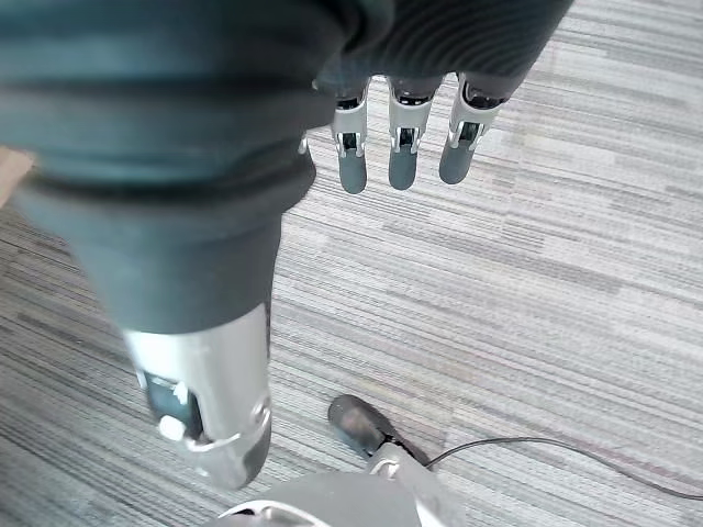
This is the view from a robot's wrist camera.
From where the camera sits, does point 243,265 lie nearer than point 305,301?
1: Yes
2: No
1
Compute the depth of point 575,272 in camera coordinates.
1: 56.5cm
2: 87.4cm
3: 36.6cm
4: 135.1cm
1
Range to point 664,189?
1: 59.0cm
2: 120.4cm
1
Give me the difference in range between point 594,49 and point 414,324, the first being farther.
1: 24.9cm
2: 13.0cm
2
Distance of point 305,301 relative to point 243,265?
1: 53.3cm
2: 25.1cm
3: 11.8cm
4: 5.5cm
1
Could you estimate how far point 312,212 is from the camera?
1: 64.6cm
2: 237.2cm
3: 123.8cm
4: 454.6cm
1
